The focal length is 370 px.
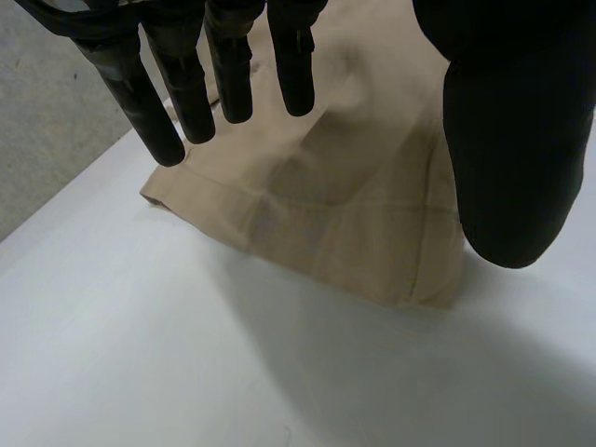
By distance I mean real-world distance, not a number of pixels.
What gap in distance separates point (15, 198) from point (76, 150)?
11.1cm

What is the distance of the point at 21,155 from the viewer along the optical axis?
20.44 inches

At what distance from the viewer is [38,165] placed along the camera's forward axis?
1.753 ft

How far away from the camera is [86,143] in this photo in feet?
1.829

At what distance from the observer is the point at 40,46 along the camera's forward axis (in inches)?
19.26

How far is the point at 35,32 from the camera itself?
48.2 centimetres

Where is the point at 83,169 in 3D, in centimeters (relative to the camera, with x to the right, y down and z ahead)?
(-33.7, -9.0, 56.7)

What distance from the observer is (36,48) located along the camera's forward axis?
0.488 m

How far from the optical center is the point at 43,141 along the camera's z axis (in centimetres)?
52.7

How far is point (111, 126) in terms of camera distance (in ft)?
1.860

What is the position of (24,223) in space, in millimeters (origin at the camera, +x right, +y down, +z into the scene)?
(-406, -4, 537)

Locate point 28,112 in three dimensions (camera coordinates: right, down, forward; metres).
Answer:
(-0.378, -0.160, 0.506)

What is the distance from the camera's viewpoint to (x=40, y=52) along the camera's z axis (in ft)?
1.612
